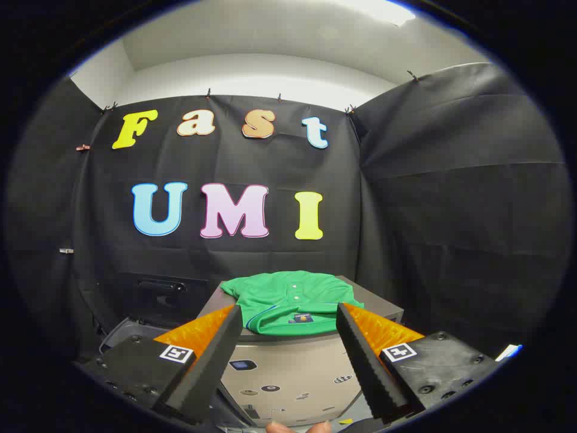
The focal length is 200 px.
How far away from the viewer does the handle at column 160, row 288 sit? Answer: 49.6 centimeters
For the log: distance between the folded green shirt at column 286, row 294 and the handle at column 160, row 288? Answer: 42.8 centimeters
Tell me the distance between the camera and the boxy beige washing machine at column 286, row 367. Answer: 23.6 centimeters
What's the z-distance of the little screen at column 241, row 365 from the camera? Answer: 23.2 centimeters
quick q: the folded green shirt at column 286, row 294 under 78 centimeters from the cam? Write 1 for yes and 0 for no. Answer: 1
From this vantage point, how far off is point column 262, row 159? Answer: 107.8 centimeters
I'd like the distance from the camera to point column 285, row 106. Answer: 117.6 centimeters
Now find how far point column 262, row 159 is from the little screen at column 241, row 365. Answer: 107.7 centimeters
